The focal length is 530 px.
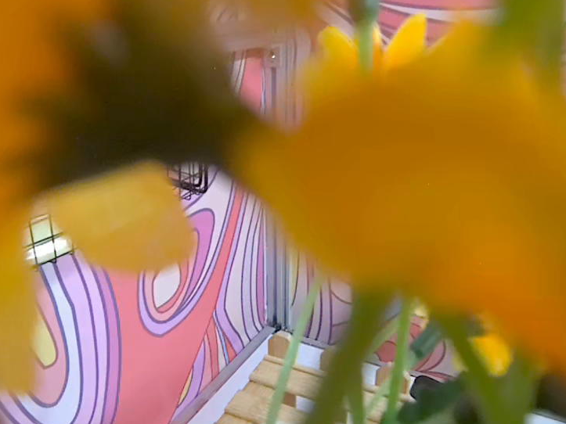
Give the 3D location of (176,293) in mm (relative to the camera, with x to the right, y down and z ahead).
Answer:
(-148, 109, 714)

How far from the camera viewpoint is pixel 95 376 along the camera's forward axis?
0.586 m

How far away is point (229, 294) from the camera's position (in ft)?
2.745

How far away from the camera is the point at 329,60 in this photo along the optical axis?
0.072 m

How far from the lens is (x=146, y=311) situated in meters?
0.663

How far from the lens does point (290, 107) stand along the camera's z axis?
0.075 meters

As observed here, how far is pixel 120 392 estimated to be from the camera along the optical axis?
62.5 cm

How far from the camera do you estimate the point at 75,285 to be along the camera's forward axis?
0.557 m

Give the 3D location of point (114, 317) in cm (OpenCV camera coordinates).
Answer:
(-20.2, 12.0, 61.0)

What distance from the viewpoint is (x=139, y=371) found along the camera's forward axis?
65.3 cm

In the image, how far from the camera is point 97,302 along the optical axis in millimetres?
584
